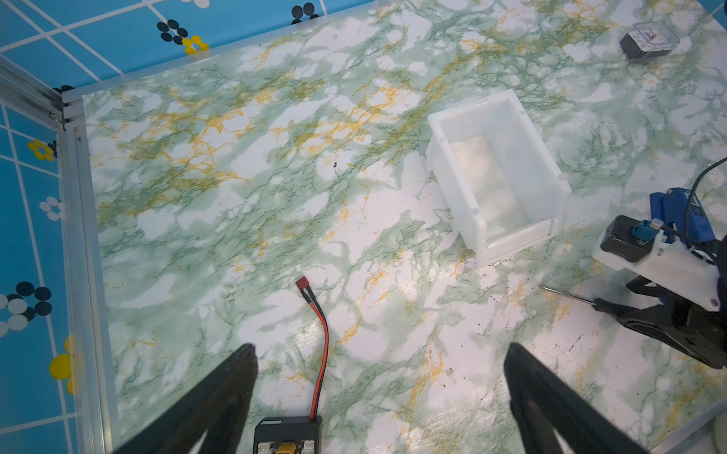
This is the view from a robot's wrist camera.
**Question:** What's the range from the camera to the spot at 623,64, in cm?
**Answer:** 44.8 centimetres.

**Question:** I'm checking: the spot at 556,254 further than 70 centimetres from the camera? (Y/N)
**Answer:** N.

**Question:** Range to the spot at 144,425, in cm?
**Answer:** 28.2 centimetres.

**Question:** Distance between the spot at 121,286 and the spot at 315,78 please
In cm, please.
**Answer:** 37.7 centimetres.

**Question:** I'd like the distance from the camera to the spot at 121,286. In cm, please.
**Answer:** 31.6 centimetres.

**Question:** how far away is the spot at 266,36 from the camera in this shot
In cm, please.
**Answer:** 43.8 centimetres.

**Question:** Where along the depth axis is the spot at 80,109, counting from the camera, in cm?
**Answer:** 38.5 centimetres.

